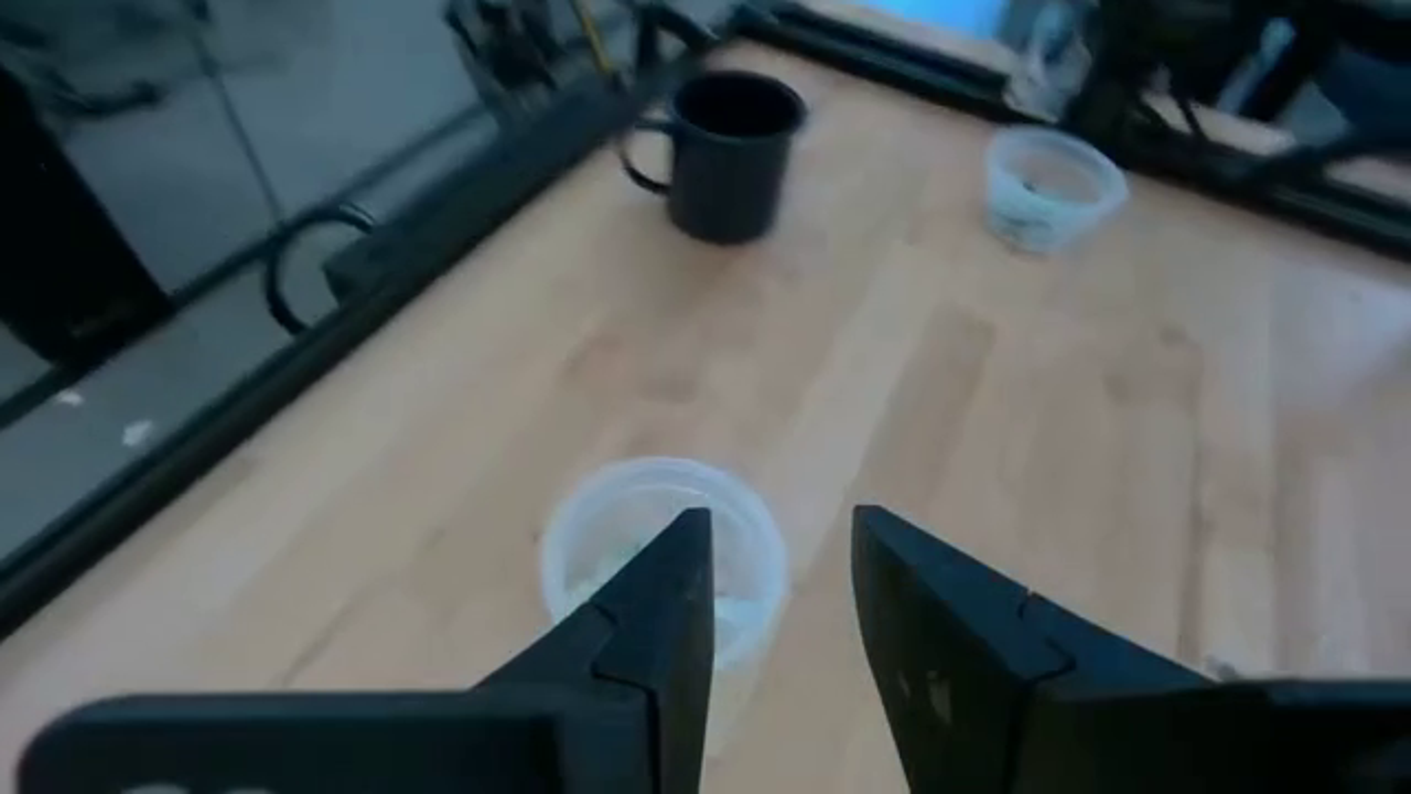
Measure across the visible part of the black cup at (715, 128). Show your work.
True size ≈ 11.9 cm
Edges: (685, 230), (732, 71)
Apparent size = √((732 - 685)² + (230 - 71)²) = 166 px
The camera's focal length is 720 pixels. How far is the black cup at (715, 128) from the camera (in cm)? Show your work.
Depth = focal length · true size / apparent size = 720 · 11.9 / 166 = 51.6 cm
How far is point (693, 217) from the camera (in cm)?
52.4
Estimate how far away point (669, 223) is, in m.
0.542
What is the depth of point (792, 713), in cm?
32.4
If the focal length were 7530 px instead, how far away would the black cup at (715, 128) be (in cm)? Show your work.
Depth = focal length · true size / apparent size = 7530 · 11.9 / 166 = 539.8 cm
